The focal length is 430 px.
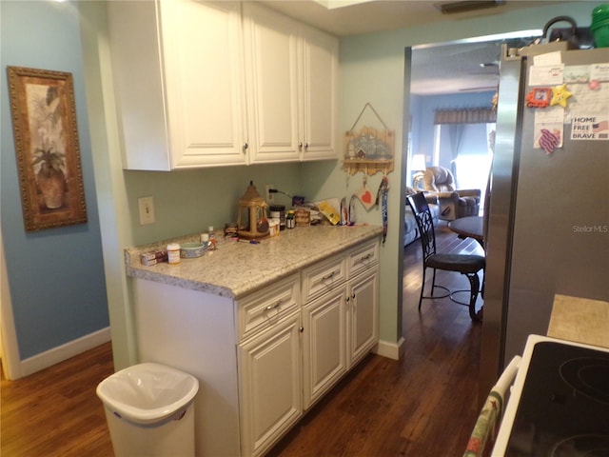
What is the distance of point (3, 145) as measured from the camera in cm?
249

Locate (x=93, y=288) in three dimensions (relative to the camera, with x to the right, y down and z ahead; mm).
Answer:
(-1506, 425, 3057)

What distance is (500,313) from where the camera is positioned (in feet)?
5.56

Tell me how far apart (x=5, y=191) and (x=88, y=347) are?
120 cm

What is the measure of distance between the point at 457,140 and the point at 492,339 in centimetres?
774

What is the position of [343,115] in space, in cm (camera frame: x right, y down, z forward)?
(26, -74, 282)

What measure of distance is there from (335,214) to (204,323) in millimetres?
1340

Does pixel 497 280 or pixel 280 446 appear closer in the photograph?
pixel 497 280

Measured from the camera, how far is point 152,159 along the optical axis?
1802mm

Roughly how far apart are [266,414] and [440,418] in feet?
3.30

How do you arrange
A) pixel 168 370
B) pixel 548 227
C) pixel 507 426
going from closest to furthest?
pixel 507 426 < pixel 548 227 < pixel 168 370

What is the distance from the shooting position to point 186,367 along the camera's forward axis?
184 cm

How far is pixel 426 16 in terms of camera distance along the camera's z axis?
2.32m

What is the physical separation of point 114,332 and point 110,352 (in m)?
1.11

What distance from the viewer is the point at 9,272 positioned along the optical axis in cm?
259

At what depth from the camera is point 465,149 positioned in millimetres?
8719

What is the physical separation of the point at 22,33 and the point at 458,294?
3979mm

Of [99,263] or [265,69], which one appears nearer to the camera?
[265,69]

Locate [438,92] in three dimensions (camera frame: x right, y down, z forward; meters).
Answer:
(2.61, -2.64, 8.34)

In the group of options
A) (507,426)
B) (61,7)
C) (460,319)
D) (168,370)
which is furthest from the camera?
(460,319)

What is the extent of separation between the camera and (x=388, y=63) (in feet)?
8.57

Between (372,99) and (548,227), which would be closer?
(548,227)

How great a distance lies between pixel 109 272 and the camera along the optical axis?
1.99m
